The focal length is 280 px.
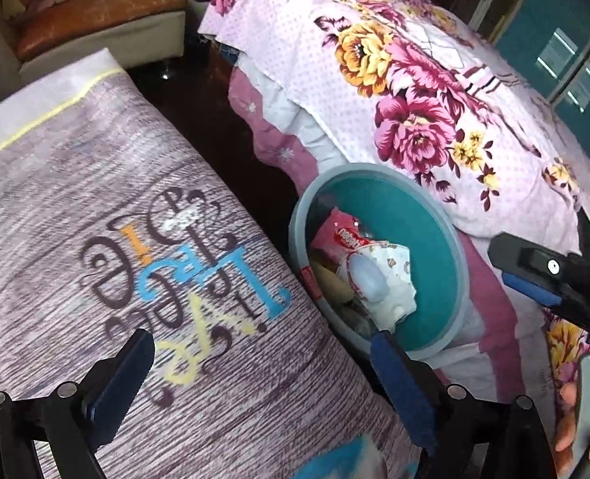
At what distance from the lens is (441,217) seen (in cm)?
34.1

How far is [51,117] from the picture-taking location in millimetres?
185

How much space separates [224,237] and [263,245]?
0.027 meters

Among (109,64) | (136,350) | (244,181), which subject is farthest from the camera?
(244,181)

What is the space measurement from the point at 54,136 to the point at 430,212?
446mm

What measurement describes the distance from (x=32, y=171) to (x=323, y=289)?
32.1 centimetres

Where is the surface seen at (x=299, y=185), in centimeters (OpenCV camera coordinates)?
(1.1, -12.1, 61.7)

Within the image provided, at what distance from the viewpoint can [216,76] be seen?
29.78 inches

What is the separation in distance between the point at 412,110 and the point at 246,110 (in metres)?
0.438

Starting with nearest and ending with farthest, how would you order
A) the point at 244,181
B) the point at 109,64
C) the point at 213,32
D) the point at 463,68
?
the point at 109,64 < the point at 463,68 < the point at 213,32 < the point at 244,181

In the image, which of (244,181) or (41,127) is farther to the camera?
(244,181)

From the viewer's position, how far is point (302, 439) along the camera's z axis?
0.135 meters

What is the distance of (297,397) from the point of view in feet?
0.476

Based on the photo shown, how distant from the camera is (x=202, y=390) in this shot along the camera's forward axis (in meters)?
0.133

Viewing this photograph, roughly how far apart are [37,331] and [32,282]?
0.034 meters

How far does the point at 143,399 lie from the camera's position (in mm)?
120

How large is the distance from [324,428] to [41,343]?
0.609ft

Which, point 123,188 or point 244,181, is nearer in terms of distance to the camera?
point 123,188

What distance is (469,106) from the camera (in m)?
0.287

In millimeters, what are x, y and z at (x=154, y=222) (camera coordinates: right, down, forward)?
(-94, -12, 171)

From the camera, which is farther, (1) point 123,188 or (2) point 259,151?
(2) point 259,151

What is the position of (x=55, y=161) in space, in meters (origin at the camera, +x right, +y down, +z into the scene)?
(-0.199, -0.072, 0.166)

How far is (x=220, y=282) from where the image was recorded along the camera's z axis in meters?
0.165
